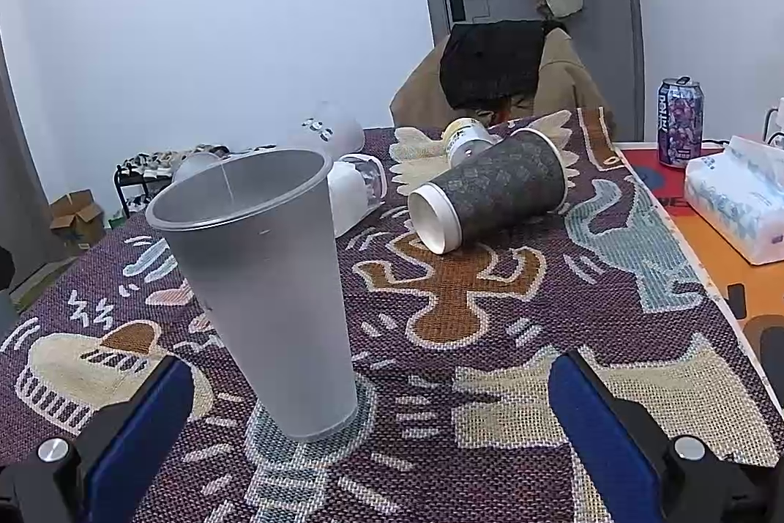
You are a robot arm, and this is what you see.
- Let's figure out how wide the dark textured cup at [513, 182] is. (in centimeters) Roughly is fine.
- 7 cm
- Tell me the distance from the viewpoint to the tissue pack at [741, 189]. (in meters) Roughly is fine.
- 0.31 m
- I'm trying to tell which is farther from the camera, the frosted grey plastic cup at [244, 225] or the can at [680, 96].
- the can
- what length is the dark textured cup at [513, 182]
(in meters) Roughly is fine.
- 0.15 m
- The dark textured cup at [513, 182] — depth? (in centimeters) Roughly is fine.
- 38 cm
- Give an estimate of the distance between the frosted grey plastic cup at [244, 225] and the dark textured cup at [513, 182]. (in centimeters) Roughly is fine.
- 28 cm
